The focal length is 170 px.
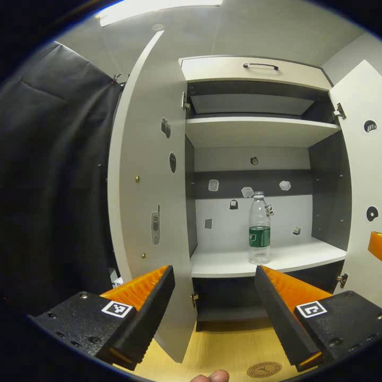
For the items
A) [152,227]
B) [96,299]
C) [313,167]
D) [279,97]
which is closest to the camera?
[96,299]

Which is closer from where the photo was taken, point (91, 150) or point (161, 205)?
point (161, 205)

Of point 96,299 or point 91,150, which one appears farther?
point 91,150

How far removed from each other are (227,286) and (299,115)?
88.9 centimetres

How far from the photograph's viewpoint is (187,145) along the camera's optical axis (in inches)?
20.27

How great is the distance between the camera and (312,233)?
551mm

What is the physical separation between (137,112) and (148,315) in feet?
0.685

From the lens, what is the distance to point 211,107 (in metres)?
0.599

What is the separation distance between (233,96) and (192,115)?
6.62 inches

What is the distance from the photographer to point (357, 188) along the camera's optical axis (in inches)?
11.05

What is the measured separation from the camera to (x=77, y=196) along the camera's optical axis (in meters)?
0.580

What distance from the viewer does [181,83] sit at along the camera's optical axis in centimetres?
34.9

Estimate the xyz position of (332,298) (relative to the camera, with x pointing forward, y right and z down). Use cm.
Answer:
(5.0, 7.5, 7.0)

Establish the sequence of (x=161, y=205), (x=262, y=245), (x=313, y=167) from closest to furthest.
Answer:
(x=161, y=205)
(x=262, y=245)
(x=313, y=167)

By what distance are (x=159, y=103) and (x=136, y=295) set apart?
0.269 meters

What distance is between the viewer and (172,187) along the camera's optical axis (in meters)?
0.301

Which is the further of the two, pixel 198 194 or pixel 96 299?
pixel 198 194

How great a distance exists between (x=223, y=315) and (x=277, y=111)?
88.6cm

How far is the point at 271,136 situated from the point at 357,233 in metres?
0.445

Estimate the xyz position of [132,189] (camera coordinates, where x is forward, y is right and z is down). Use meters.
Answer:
(0.165, -0.060, -0.001)

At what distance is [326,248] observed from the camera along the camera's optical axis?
39.7 centimetres

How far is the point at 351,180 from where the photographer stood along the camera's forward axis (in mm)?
307

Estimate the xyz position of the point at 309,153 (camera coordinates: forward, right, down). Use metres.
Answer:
(0.574, 0.495, -0.185)
